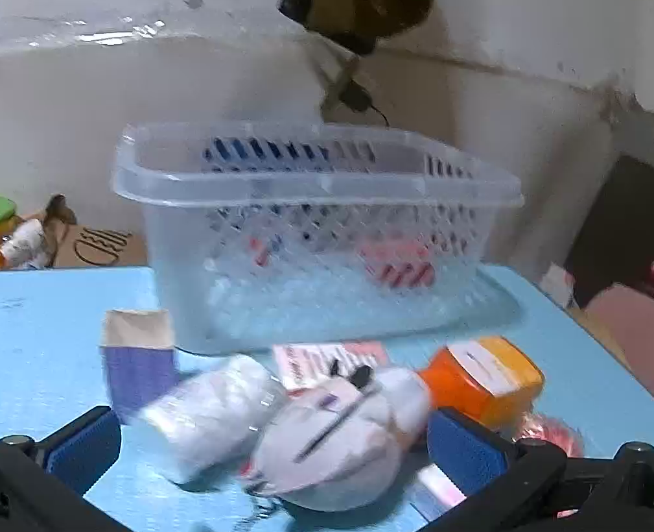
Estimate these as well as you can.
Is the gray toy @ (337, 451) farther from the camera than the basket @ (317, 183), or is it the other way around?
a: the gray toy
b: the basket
b
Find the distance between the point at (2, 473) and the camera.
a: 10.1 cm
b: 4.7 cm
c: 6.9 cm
c
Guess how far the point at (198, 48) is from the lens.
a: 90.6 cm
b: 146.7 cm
a
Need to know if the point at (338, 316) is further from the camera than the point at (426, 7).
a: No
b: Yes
a
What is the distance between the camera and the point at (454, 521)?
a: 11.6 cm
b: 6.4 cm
b
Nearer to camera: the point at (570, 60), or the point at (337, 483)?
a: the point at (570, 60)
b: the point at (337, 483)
b
